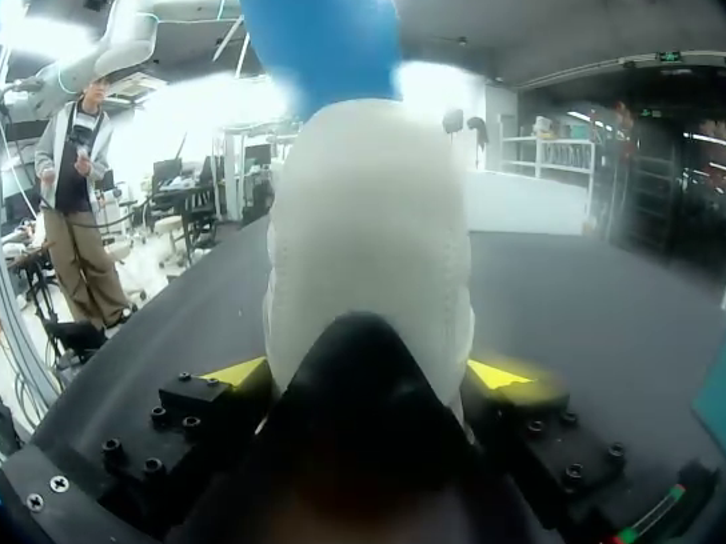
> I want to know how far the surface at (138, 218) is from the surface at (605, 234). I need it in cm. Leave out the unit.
706
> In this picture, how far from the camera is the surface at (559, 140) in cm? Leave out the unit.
280
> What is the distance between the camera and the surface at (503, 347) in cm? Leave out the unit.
16
